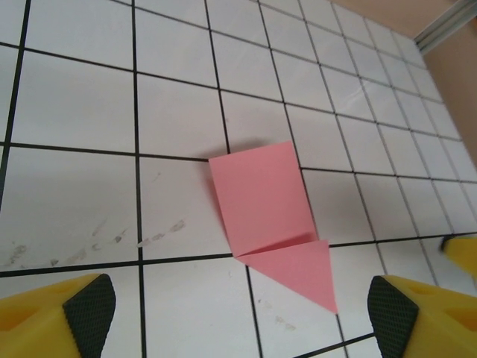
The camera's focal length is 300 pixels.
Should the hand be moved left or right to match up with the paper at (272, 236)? right
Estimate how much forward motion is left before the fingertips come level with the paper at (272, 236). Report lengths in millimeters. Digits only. 170
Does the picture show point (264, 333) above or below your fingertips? below
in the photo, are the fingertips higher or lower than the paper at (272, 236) lower
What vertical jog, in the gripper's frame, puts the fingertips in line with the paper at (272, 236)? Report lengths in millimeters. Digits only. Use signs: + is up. -109
